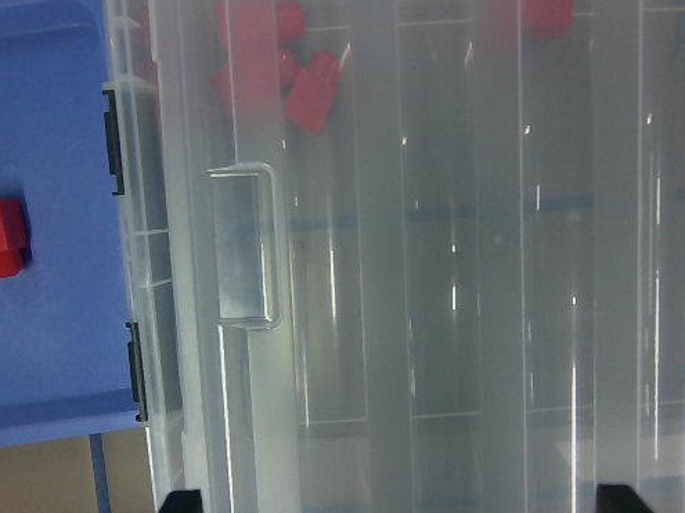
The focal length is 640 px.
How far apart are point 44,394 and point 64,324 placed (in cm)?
5.9

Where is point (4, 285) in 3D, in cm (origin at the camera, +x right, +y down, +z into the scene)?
(-26.1, 2.3, 49.6)

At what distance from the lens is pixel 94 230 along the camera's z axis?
491 millimetres

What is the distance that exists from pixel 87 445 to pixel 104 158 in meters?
0.23

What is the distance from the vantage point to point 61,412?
49.2cm

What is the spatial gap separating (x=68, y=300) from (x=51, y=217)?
0.213 feet

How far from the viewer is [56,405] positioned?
0.50 metres

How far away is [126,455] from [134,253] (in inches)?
10.88

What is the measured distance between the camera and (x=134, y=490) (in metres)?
0.51

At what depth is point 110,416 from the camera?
48.4cm

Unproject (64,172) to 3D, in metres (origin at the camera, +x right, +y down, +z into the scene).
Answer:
(-0.211, -0.064, 0.488)

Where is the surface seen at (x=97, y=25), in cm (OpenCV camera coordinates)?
(-17.7, -16.7, 46.7)

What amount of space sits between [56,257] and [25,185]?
0.193 feet

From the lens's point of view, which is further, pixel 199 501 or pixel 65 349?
pixel 65 349

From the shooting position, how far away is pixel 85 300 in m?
0.50

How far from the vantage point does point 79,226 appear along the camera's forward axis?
491 millimetres

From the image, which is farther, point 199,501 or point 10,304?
point 10,304

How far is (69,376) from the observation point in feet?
1.65

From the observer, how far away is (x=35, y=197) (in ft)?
1.61

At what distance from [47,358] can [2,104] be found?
197 mm

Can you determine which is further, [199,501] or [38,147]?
[38,147]
